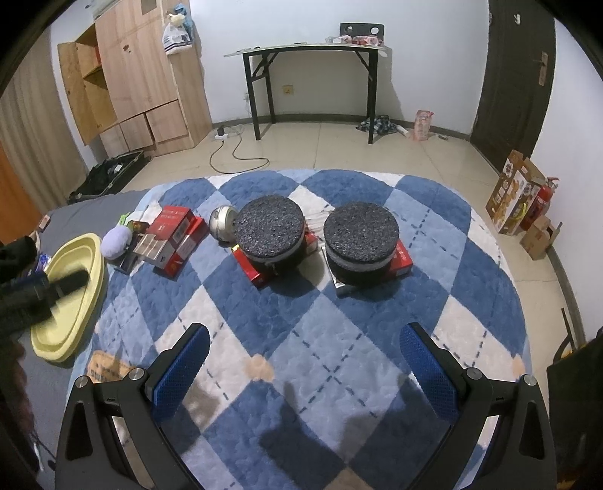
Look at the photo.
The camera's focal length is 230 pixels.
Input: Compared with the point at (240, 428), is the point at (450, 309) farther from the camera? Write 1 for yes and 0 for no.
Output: 1
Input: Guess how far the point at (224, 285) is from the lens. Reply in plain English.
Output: From the lens, the point at (224, 285) is about 26.9 cm away.
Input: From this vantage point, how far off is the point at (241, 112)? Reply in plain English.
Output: Measured from the camera, the point at (241, 112) is 168.4 cm away.
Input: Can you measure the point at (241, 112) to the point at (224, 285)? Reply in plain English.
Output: The distance separating the point at (241, 112) and the point at (224, 285) is roughly 196.3 cm.
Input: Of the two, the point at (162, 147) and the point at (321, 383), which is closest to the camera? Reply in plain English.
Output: Weighing the point at (162, 147) against the point at (321, 383) for camera distance, the nearer is the point at (321, 383).
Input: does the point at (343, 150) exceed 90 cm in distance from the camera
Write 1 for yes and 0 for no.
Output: 1
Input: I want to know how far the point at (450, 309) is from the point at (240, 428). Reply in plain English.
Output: The actual distance between the point at (450, 309) and the point at (240, 428) is close to 25.0 cm.
